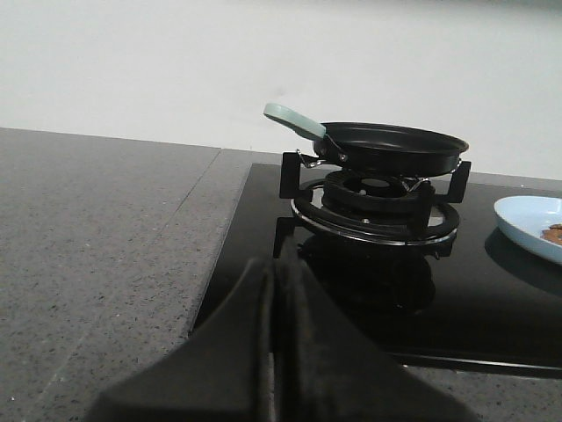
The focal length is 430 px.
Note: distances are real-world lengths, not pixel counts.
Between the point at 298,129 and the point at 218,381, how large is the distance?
1.030ft

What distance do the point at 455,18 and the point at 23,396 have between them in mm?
708

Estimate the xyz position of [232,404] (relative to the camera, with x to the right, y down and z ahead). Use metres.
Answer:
(-0.006, 0.027, 0.055)

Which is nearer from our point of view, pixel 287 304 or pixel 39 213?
pixel 287 304

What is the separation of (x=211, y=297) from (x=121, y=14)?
0.558m

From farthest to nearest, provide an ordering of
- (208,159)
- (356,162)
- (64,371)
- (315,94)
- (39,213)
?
(315,94) > (208,159) > (39,213) > (356,162) > (64,371)

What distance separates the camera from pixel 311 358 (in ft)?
0.238

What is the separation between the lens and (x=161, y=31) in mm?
687

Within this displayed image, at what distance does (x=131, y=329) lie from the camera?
26.2cm

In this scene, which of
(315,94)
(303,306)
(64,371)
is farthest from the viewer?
(315,94)

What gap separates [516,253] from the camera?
0.408m

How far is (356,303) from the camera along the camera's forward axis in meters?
0.300

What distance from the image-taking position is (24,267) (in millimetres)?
321

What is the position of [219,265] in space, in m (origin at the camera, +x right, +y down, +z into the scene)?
(-0.049, 0.059, 0.340)

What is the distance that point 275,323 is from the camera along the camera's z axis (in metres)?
0.103

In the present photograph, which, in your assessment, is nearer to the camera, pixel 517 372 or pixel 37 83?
pixel 517 372

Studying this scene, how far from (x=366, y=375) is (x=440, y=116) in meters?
0.715

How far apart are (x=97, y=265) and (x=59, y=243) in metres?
0.056

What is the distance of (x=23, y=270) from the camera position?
31.7cm

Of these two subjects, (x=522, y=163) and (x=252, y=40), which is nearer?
(x=252, y=40)

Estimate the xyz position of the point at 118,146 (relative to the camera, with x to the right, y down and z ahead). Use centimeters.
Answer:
(-26.3, -7.2, 69.7)

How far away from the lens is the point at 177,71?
0.707 meters

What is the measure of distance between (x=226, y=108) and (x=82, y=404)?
1.875ft
